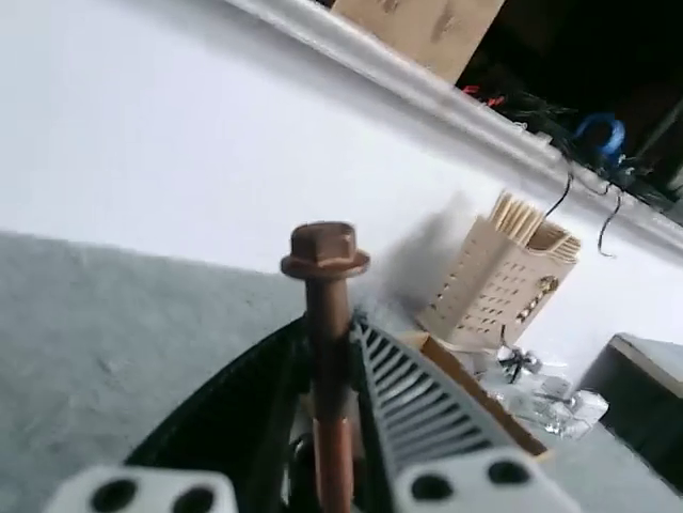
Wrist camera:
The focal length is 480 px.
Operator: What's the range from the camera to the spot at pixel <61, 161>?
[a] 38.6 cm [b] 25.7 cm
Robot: a
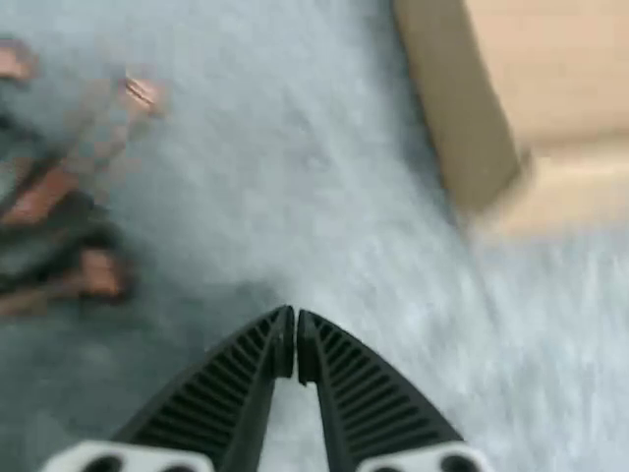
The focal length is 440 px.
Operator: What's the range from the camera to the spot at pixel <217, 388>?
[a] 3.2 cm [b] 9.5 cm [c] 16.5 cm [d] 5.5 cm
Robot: b
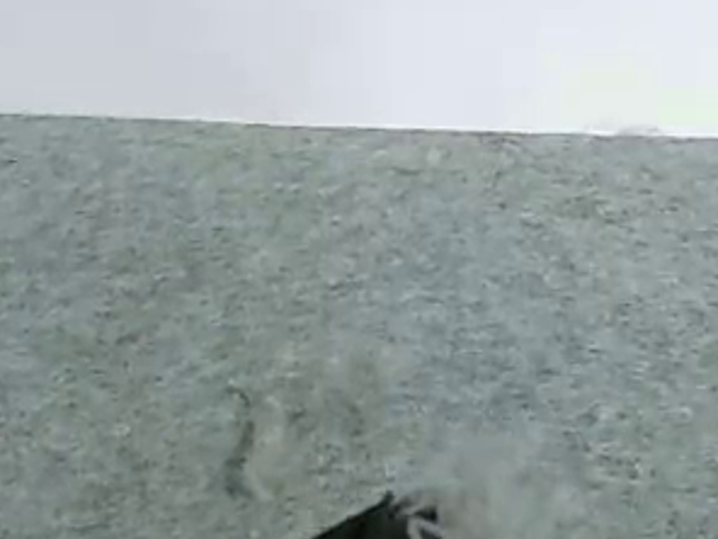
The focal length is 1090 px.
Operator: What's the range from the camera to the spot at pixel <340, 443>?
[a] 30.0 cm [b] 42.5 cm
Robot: a
